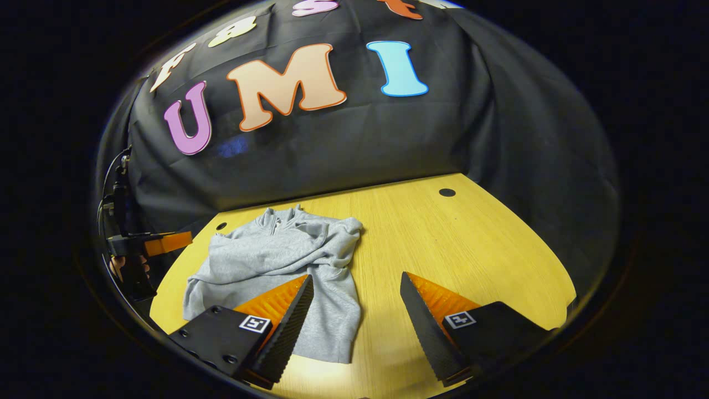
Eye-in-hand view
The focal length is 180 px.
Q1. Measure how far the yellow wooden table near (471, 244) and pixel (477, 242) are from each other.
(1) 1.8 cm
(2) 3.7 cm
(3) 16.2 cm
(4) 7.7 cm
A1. 1

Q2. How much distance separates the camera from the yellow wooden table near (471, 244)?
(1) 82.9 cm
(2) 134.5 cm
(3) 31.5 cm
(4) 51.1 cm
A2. 3

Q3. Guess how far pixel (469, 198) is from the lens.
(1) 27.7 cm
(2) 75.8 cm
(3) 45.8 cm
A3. 3

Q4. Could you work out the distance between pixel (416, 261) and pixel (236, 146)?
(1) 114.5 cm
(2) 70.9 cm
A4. 2

